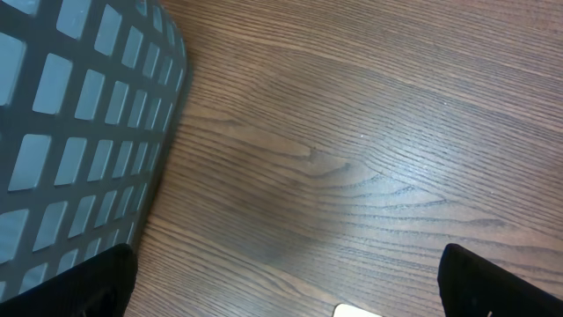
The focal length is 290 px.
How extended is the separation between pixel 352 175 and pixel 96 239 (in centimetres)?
21.5

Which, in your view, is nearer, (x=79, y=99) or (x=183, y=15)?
(x=79, y=99)

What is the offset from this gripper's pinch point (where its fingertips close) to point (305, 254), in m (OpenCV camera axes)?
(0.023, 0.059, 0.183)

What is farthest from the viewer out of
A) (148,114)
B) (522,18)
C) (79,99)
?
(522,18)

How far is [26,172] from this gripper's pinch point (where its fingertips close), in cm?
12.2

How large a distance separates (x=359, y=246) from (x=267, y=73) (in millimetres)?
191

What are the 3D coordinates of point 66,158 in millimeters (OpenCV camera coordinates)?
(-112, 0, 147)

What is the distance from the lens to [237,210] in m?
0.286

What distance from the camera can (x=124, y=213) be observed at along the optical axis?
0.227m

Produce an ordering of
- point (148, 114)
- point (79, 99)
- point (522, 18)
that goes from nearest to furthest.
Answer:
1. point (79, 99)
2. point (148, 114)
3. point (522, 18)

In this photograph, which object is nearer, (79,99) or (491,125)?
(79,99)

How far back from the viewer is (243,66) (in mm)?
288

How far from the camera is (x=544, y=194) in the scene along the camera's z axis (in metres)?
0.255

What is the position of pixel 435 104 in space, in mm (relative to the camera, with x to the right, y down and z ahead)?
(144, -52, 267)

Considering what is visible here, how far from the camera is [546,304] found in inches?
2.37

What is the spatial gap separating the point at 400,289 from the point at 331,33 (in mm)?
255

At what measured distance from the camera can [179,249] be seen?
29.3 centimetres

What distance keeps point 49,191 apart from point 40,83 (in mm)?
55

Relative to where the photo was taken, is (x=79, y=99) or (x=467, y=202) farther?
(x=467, y=202)

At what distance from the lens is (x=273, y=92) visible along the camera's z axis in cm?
28.4

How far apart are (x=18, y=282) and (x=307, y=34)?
28.0 cm

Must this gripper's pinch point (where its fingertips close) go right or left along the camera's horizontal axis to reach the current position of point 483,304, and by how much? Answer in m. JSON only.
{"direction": "right", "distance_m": 0.050}

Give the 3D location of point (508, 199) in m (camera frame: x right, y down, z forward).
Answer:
(0.207, 0.036, 0.258)

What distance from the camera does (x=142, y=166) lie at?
22.9 cm

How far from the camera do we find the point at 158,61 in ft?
0.680

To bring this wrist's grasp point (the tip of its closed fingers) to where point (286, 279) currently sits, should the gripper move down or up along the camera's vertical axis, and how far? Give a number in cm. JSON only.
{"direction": "down", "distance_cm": 8.4}

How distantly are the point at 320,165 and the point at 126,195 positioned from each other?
170 mm
